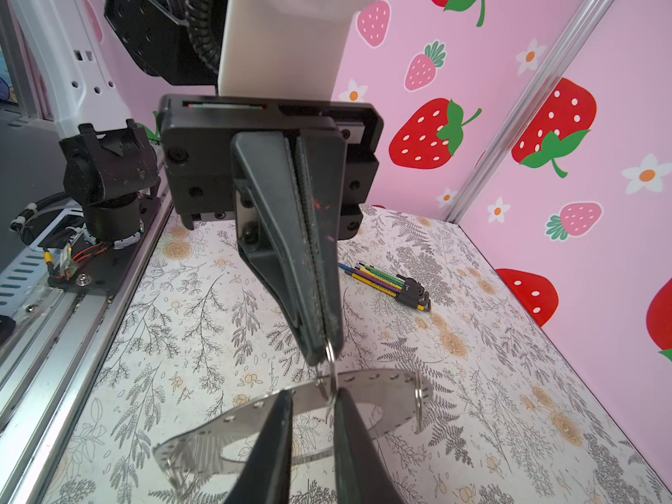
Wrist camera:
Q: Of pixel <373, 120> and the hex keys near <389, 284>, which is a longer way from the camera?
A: the hex keys near <389, 284>
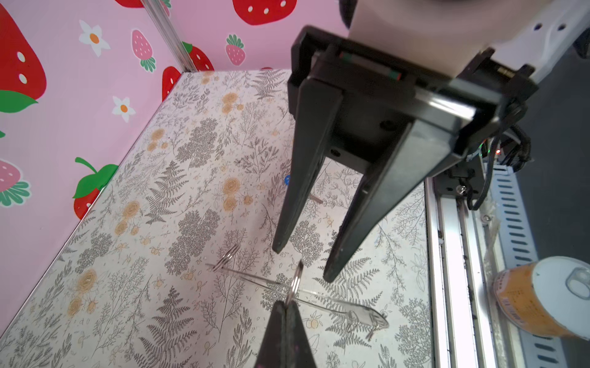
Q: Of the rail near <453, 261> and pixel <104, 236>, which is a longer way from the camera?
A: pixel <104, 236>
